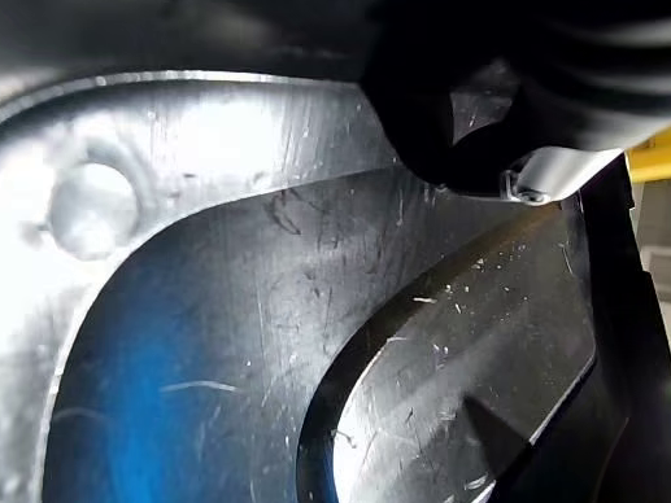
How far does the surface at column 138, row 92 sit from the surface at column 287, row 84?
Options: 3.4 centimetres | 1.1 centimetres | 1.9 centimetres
3.4 centimetres
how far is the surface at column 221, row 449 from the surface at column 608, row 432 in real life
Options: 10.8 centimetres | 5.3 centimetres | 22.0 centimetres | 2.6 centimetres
22.0 centimetres
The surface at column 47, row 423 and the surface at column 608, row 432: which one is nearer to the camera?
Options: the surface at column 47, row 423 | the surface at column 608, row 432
the surface at column 47, row 423
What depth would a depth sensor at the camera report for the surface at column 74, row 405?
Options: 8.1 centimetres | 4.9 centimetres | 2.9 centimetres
8.1 centimetres
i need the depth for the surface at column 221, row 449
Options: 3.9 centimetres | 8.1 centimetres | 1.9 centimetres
8.1 centimetres
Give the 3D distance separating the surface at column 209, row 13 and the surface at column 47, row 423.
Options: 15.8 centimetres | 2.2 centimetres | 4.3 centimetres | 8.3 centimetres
8.3 centimetres
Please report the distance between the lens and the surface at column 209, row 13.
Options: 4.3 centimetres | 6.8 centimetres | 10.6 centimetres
6.8 centimetres
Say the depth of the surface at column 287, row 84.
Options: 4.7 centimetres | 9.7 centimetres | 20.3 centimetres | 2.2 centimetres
9.7 centimetres
